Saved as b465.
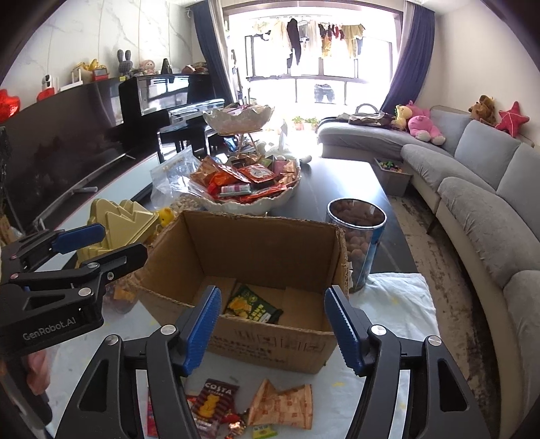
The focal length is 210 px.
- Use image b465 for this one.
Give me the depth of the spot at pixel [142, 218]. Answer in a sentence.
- The distance from the camera to the spot at pixel [142, 218] is 35.6 cm.
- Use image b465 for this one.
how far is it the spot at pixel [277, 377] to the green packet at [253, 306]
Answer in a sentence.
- The segment joining the spot at pixel [277, 377] and the green packet at [253, 306] has a length of 12.0 cm.
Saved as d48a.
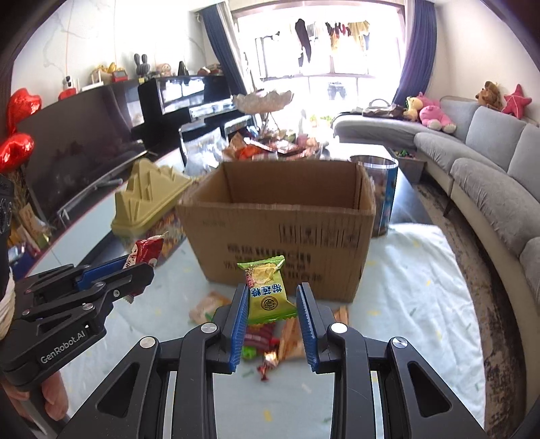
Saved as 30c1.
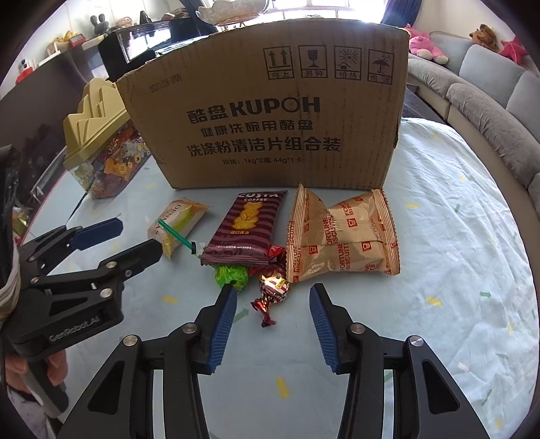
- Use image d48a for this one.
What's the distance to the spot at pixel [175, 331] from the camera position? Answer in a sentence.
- From the lens, the spot at pixel [175, 331] is about 25.4 cm away.
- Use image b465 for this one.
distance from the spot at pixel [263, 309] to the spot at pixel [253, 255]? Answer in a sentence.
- The direct distance between the spot at pixel [263, 309] and the spot at pixel [253, 255] works out to 8.5 cm.
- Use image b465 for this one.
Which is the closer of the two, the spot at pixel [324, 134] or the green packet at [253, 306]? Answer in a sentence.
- Looking at the spot at pixel [324, 134] and the green packet at [253, 306], what sits nearer the lens is the green packet at [253, 306].
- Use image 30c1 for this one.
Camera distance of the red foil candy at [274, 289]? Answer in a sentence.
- The picture puts the red foil candy at [274, 289] at a depth of 12.9 cm.
